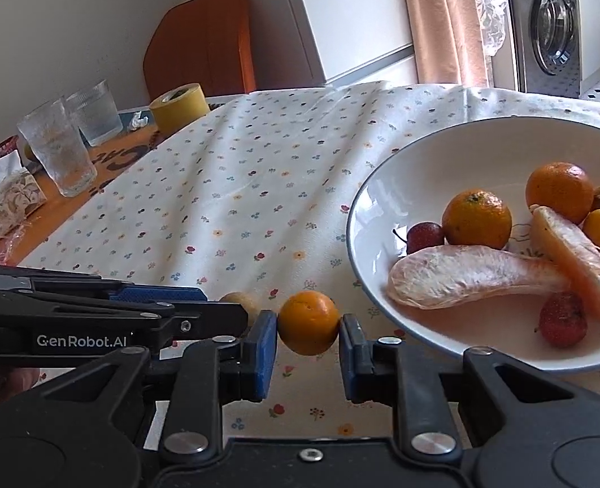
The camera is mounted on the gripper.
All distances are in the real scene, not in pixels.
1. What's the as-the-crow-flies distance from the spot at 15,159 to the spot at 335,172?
About 20.4 in.
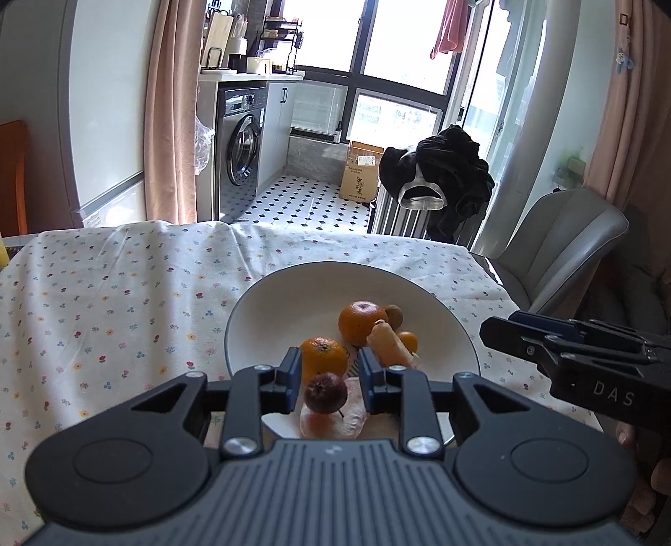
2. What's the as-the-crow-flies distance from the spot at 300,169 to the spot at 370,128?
About 29.3 in.
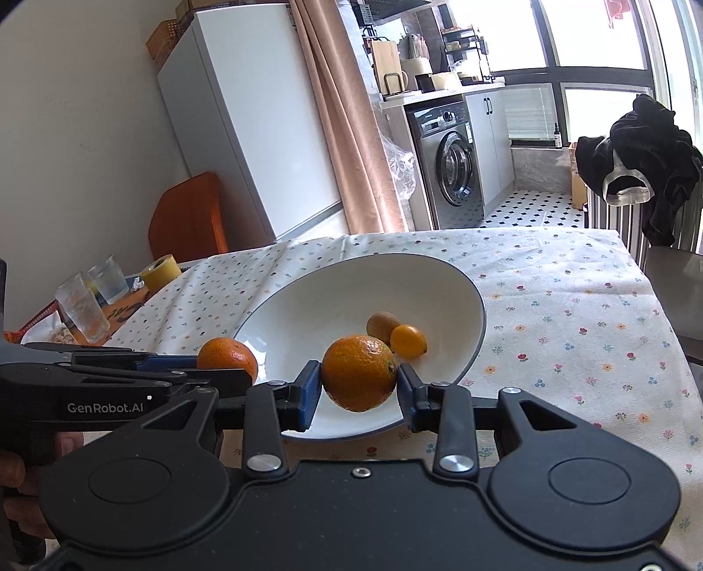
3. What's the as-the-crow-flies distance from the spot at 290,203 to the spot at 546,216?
About 68.8 in.
